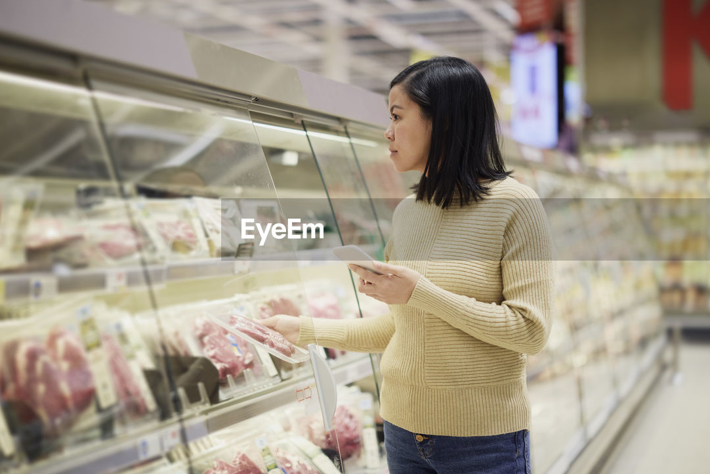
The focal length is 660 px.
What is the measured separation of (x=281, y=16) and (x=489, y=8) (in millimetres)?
4456

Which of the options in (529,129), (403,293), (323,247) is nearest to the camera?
(403,293)

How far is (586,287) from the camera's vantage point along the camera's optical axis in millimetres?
4811

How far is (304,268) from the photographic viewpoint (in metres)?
3.07

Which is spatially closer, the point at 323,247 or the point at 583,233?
the point at 323,247

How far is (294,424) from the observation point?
2132 millimetres

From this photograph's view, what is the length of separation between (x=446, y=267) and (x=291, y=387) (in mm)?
610

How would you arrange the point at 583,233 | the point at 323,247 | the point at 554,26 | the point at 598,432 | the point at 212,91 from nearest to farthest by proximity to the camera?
the point at 212,91, the point at 323,247, the point at 598,432, the point at 583,233, the point at 554,26

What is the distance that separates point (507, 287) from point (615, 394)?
385cm

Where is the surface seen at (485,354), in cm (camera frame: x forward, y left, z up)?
(163, -32, -29)

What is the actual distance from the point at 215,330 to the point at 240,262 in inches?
8.6

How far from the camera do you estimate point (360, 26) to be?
49.2 feet

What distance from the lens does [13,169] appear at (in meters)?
1.74

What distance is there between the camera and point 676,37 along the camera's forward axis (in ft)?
29.6

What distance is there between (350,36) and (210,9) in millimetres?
3952

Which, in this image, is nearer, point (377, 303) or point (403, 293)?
point (403, 293)

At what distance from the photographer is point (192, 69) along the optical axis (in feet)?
5.47

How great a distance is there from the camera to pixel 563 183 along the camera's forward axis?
5.09 metres

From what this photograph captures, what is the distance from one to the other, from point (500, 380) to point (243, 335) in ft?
2.35

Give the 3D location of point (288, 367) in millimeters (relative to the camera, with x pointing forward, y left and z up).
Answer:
(1920, 194, -381)

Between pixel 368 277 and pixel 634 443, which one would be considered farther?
pixel 634 443

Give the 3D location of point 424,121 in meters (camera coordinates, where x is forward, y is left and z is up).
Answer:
(1.65, -0.17, 0.29)

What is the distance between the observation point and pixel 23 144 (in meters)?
1.55
